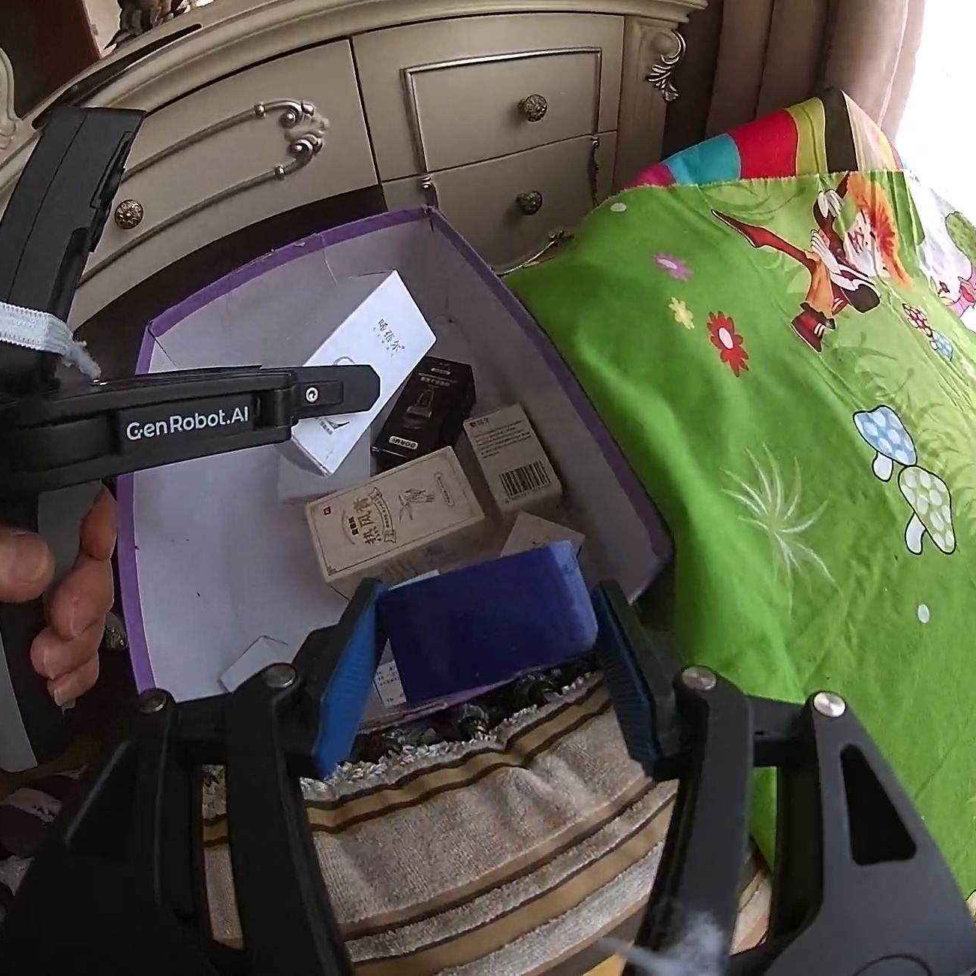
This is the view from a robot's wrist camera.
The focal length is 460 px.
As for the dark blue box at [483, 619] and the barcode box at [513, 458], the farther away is the barcode box.
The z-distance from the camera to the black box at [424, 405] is 0.303 meters.
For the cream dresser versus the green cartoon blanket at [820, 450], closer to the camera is the green cartoon blanket.
